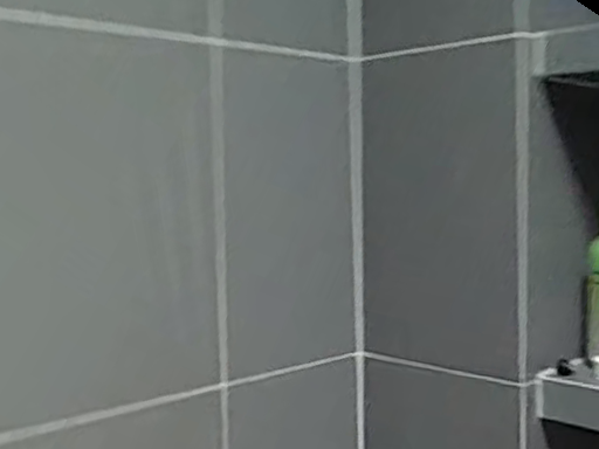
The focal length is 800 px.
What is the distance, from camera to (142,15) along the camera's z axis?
3.387ft

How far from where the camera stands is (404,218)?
4.910 ft

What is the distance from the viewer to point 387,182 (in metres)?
1.378

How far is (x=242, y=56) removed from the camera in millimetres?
1022

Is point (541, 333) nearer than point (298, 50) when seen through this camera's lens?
No

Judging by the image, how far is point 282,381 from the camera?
1.014m

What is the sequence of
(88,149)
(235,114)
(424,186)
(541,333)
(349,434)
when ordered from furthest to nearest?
(541,333), (424,186), (235,114), (349,434), (88,149)

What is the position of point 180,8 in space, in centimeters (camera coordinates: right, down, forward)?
(-14.9, -27.0, 100.3)

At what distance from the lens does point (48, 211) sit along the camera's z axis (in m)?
0.890

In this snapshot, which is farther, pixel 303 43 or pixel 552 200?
pixel 552 200

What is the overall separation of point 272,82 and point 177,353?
399 mm

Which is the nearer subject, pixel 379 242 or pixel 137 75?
pixel 137 75

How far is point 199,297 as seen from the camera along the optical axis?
0.982 meters

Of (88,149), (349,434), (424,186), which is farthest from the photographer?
(424,186)

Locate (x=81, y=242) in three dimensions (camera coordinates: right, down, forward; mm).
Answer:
(-251, 21, 922)

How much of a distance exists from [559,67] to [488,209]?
0.566 metres

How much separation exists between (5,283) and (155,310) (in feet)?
0.601

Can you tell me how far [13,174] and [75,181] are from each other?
66 millimetres

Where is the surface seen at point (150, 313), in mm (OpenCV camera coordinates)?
(-188, 113, 1010)

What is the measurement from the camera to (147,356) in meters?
1.062

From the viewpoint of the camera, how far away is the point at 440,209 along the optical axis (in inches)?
57.92

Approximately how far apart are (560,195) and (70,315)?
29.46 inches

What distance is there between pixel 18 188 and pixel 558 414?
2.177 feet
